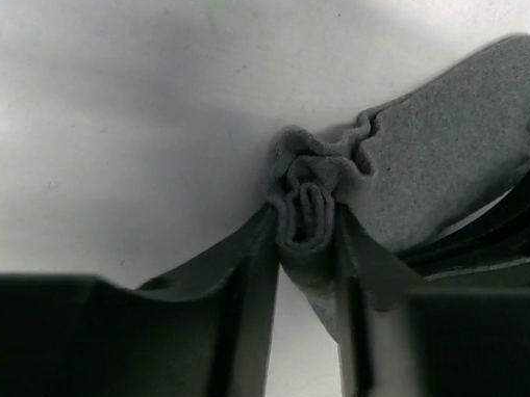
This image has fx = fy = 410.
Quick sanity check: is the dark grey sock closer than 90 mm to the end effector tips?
yes

